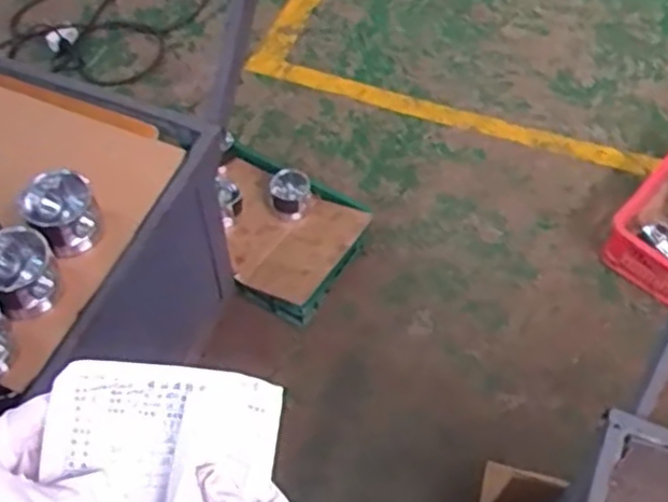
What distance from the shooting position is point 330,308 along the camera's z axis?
167.2cm

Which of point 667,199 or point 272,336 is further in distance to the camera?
point 667,199

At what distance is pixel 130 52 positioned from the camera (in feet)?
6.904

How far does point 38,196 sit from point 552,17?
1.770 metres

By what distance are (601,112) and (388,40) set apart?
0.632 m

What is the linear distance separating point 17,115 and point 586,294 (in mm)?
1238

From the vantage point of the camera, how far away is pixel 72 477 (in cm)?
44.5

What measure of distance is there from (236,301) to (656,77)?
4.374ft

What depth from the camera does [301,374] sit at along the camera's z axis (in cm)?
160.4

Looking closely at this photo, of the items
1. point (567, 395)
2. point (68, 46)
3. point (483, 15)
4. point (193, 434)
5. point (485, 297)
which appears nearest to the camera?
point (193, 434)

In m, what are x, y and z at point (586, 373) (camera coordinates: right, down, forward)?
(0.544, 0.263, 1.600)

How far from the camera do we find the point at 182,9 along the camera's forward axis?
2183 mm

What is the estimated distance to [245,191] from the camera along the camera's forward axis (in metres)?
1.744

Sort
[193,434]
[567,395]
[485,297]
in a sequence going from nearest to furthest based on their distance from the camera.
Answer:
[193,434] → [567,395] → [485,297]

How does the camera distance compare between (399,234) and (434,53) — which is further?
(434,53)

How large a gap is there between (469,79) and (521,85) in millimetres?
144

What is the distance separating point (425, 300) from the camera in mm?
1725

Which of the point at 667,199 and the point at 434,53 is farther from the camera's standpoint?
the point at 434,53

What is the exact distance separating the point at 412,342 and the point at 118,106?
0.817 m

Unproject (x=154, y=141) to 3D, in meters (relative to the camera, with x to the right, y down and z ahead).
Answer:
(-0.274, -0.166, 1.128)

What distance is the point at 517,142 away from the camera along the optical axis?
199.5 cm

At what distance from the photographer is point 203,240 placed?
1.262 meters

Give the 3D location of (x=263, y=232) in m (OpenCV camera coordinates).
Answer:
(-0.162, -0.043, 1.693)
